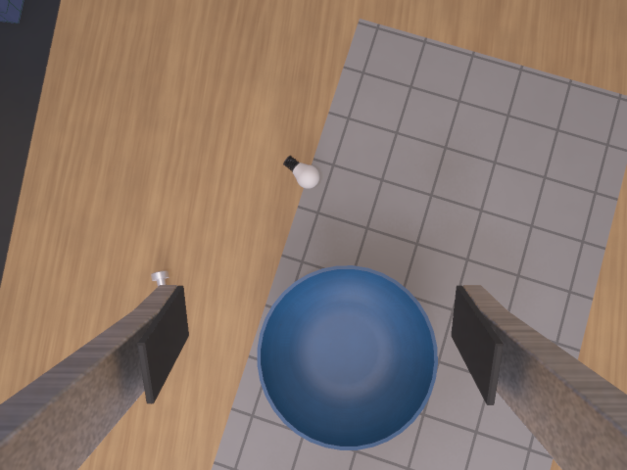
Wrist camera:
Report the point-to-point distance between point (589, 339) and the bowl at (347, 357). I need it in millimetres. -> 221 millimeters.
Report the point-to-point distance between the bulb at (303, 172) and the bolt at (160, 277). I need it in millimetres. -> 161 millimeters.
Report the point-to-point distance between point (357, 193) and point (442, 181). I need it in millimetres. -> 82 millimeters.
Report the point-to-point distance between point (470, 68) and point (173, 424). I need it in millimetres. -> 438 millimeters.
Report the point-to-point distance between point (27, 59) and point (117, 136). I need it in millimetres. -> 1043 millimeters.
